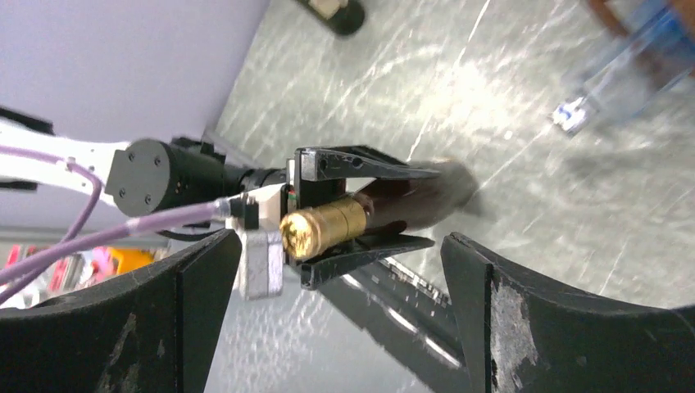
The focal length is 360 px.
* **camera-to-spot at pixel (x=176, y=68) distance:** 0.740 m
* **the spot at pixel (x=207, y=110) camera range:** 0.829 m
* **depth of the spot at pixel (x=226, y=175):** 0.293 m
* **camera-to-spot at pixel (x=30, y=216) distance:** 0.678 m
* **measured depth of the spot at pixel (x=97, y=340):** 0.068 m
